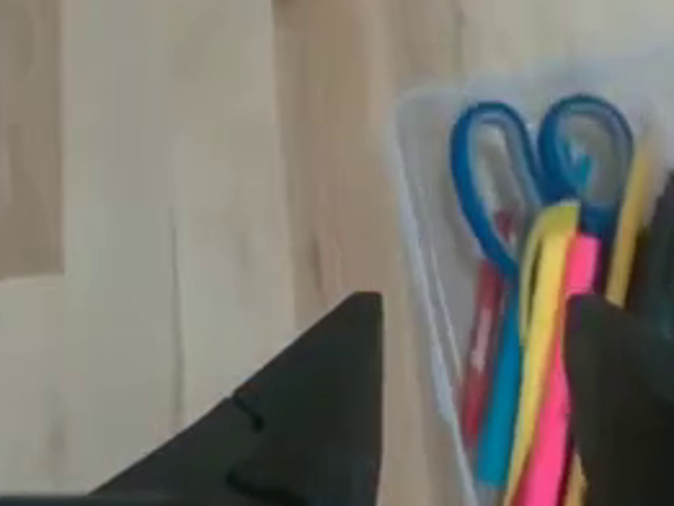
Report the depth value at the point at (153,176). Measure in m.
0.338 meters
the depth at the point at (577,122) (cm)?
32.1 centimeters
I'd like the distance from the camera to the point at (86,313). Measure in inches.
12.9 inches
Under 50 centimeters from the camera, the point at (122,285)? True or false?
true
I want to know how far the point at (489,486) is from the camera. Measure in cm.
30.8 centimeters
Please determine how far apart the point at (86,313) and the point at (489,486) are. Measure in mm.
163 millimeters
